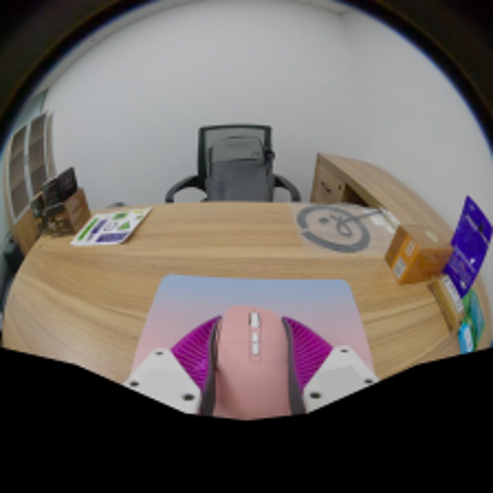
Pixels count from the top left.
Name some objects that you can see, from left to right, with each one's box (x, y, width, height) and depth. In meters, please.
- white printed paper: [70, 207, 82, 39]; 0.362 m
- pink blue mouse pad: [132, 275, 242, 97]; 0.220 m
- black office chair: [165, 123, 137, 79]; 0.898 m
- gray backpack: [205, 136, 70, 66]; 0.899 m
- clear plastic bag: [291, 202, 105, 56]; 0.349 m
- wooden cabinet: [310, 154, 71, 53]; 0.869 m

